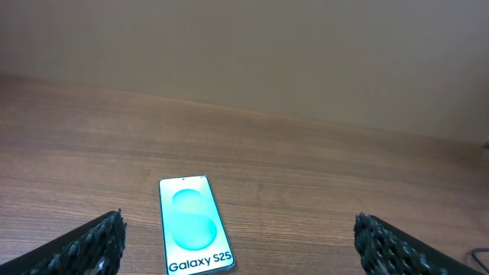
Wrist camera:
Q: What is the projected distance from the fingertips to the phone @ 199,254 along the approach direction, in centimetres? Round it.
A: 11 cm
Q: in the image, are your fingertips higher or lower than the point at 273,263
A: higher
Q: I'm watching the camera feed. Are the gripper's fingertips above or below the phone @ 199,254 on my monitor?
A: above
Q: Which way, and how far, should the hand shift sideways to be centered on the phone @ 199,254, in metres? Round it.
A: 0.05 m to the left
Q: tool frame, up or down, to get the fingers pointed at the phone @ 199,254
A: down
